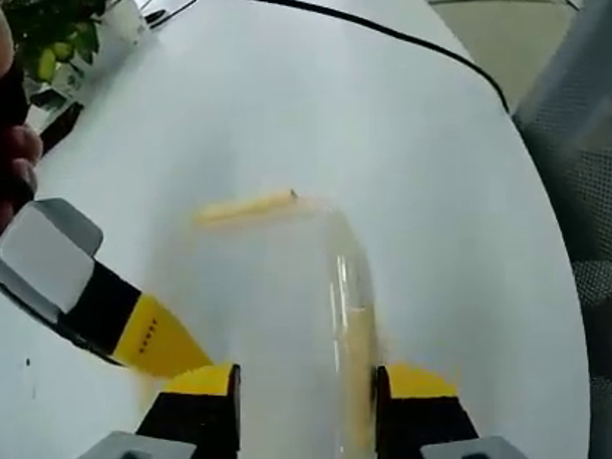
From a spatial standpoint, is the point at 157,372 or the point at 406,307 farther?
the point at 406,307

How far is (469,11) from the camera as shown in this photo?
1400mm

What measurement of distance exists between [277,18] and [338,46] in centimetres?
13.2

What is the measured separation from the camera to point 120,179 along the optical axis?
0.32 meters

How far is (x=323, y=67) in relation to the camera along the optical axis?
28.1cm

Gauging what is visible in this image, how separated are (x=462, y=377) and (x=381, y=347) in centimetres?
5.4

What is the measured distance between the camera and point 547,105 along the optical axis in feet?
0.57

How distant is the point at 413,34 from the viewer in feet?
0.87

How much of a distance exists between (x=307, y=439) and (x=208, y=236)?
0.17 m

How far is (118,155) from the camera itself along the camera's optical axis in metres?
0.34

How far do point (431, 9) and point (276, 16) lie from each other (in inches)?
8.08

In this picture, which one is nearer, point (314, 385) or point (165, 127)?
point (314, 385)

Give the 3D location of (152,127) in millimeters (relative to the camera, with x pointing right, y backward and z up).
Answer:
(-188, -334, 123)

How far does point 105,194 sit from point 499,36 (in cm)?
194.6

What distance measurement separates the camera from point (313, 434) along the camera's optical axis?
0.17m

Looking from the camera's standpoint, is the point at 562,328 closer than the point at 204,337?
Yes

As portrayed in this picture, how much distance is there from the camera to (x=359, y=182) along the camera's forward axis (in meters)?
0.22

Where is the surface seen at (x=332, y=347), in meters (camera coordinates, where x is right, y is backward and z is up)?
(0.016, -0.184, -0.073)

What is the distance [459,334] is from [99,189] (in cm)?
40.2

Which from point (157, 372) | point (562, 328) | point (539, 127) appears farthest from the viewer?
point (539, 127)

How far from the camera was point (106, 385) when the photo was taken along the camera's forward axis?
0.728ft

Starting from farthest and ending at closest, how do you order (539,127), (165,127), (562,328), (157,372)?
(165,127), (539,127), (562,328), (157,372)

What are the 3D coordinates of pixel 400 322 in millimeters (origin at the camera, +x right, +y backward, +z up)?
(57, -177, -56)
